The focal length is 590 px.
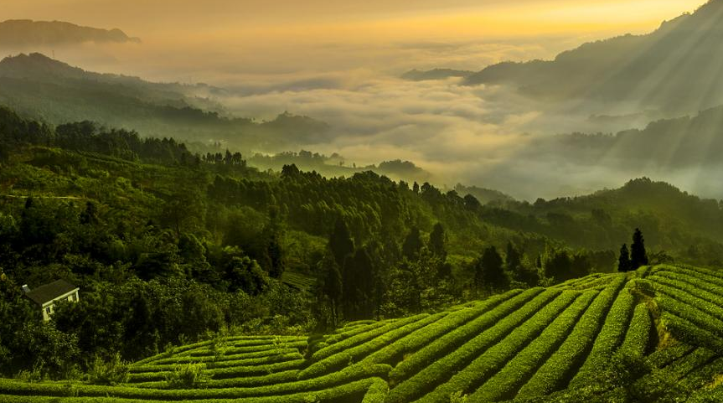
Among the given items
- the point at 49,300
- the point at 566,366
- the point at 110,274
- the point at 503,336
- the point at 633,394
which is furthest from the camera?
the point at 110,274

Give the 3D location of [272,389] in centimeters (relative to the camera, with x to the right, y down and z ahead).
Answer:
(-619, 1314, 4168)

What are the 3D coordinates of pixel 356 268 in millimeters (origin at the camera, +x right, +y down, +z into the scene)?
(-603, 8554, 75615)

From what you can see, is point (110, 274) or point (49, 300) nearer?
point (49, 300)

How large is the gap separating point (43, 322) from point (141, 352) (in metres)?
9.21

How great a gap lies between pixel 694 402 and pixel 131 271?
205 feet

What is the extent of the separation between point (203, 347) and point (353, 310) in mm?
24978

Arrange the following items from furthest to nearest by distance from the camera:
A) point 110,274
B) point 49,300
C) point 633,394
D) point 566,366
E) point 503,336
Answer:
point 110,274
point 49,300
point 503,336
point 566,366
point 633,394

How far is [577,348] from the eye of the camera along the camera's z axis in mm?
42930

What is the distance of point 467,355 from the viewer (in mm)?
43879

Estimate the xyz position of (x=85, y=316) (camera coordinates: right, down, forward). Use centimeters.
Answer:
(-2660, 1112, 5830)

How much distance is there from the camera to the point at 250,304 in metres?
68.0

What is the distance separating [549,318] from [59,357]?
140ft

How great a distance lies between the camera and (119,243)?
3103 inches

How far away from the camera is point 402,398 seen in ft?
127

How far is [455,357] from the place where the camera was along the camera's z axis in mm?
43597

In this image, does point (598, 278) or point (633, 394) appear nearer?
point (633, 394)

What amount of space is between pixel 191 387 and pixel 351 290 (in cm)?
3353

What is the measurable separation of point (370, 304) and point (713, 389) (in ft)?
155

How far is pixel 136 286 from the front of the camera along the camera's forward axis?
6328cm

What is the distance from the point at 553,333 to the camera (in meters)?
46.5

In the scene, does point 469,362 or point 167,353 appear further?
point 167,353

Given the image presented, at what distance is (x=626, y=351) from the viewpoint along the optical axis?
4007cm
